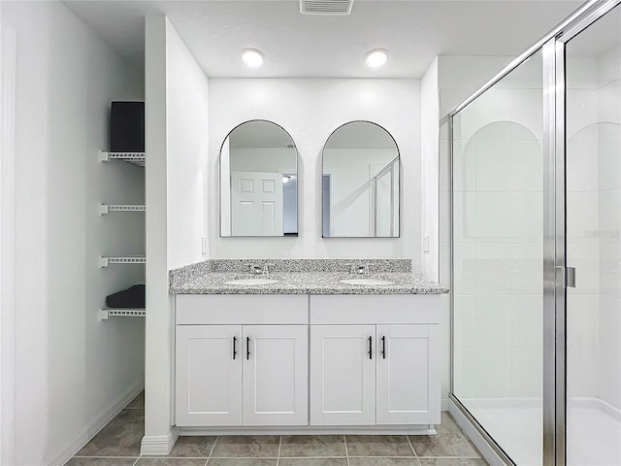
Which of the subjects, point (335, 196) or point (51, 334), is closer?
point (51, 334)

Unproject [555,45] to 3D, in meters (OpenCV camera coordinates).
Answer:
(0.92, -0.71, 1.62)

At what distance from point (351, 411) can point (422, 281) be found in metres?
0.90

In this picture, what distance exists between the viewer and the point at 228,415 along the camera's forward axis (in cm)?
242

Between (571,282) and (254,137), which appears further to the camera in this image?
(254,137)

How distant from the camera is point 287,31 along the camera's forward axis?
2434 millimetres

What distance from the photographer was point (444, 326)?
2855mm

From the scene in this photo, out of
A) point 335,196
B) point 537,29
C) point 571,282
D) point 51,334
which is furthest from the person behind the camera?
point 335,196

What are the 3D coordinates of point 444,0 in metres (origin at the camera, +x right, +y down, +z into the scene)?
(0.67, -1.15, 2.13)

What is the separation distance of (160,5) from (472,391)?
106 inches

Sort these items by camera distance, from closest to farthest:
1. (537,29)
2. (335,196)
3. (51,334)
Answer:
1. (51,334)
2. (537,29)
3. (335,196)

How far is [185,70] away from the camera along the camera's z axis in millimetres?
2625

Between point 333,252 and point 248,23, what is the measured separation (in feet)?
5.31

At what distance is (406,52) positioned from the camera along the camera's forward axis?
271 cm

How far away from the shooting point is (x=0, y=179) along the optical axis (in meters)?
1.75

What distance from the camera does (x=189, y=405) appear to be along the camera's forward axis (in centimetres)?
241

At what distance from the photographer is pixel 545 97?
169 cm

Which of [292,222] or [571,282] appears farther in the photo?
[292,222]

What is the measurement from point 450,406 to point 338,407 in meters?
0.86

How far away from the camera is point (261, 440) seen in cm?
246

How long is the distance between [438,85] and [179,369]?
2358 mm

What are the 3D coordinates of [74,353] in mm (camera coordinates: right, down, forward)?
(-1248, 638, 2271)

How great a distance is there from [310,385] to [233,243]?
1.24 meters
